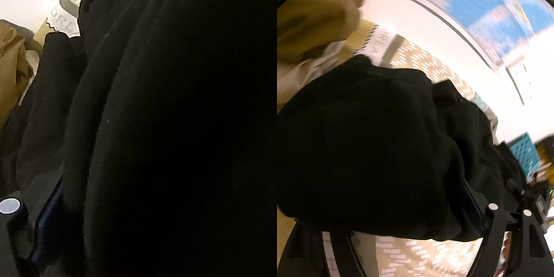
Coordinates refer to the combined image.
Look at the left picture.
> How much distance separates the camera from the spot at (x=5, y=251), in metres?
0.072 metres
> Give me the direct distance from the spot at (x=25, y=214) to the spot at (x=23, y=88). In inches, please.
14.6 inches
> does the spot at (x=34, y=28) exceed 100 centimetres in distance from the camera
no
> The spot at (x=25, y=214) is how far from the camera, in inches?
3.5 inches
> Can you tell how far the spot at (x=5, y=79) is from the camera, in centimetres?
41.3 centimetres
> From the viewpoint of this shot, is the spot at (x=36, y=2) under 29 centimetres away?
no
